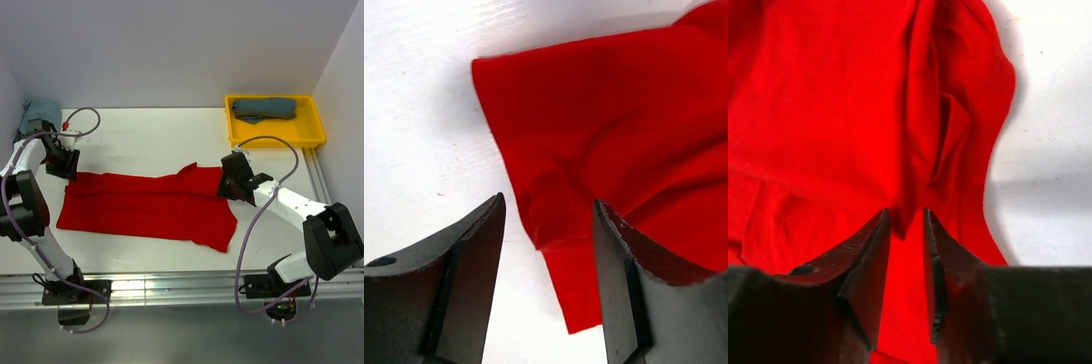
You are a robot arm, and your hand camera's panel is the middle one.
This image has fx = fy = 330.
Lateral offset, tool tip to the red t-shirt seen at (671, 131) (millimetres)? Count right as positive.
+69
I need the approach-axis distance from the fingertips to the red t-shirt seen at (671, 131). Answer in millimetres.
57
